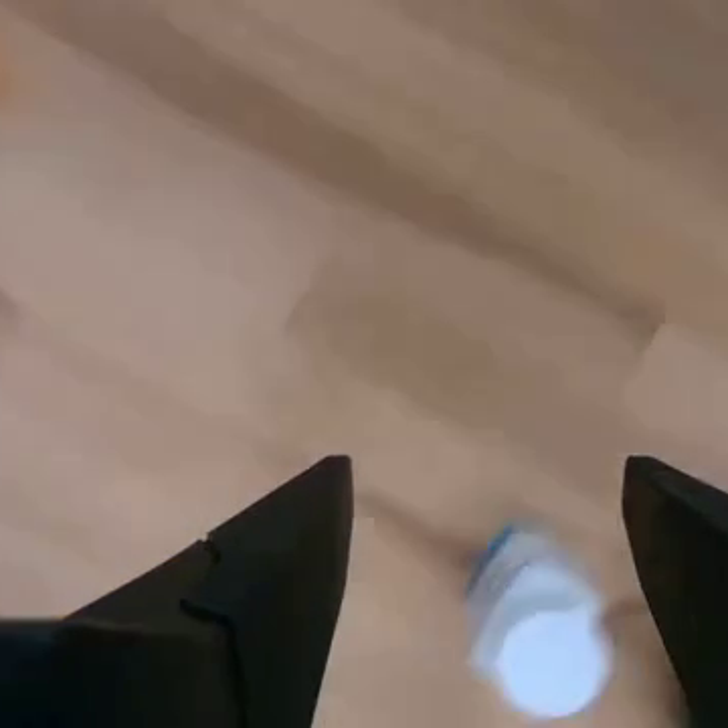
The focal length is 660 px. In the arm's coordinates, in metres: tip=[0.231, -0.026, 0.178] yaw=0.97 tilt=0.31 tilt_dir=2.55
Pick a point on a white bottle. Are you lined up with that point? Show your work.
White bottle: pixel (540, 638)
Where the gripper would land: (458, 386)
Error right in the picture ≈ 0.026 m
Error up in the picture ≈ -0.080 m
Picture right, in the arm's axes = (cos(yaw), sin(yaw)) = (cos(0.97), sin(0.97)) = (0.565, 0.825)
Picture up, in the arm's axes = (-sin(yaw), cos(yaw)) = (-0.825, 0.565)
Move = error right × picture right + error up × picture up = 0.026 × (0.565, 0.825) + (-0.080) × (-0.825, 0.565) = (0.081, -0.024) m
Goal = tip + move = (0.231, -0.026) + (0.081, -0.024) = (0.312, -0.050) m
Length of the move = √(0.081² + (-0.024)²) = 0.084 m
Lined up (within 0.02 m)? 0.084 ≥ 0.02, so no
